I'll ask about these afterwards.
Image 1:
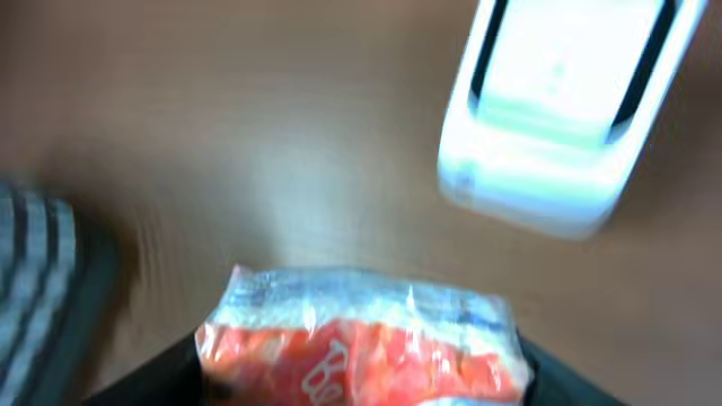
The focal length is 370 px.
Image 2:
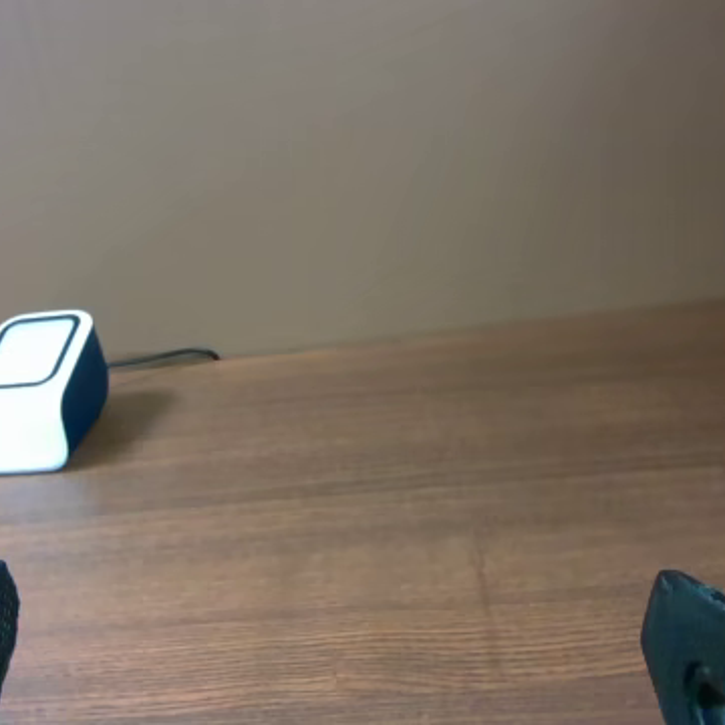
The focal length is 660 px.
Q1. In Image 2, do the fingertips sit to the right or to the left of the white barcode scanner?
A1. right

